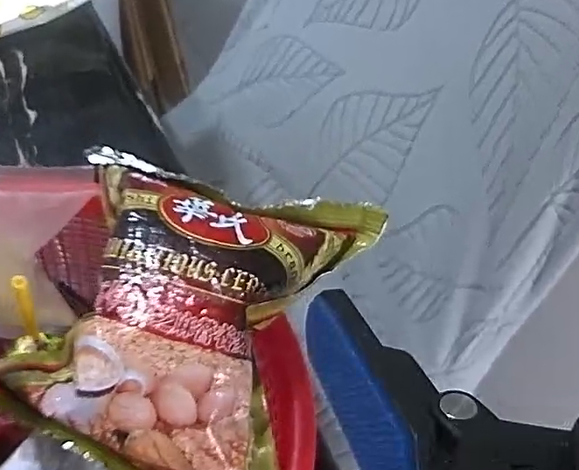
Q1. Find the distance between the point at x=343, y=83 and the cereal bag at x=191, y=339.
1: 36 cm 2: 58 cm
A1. 1

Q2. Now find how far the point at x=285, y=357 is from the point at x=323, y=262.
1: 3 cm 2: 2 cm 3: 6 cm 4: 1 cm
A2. 1

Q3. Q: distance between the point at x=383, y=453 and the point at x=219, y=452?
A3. 4 cm

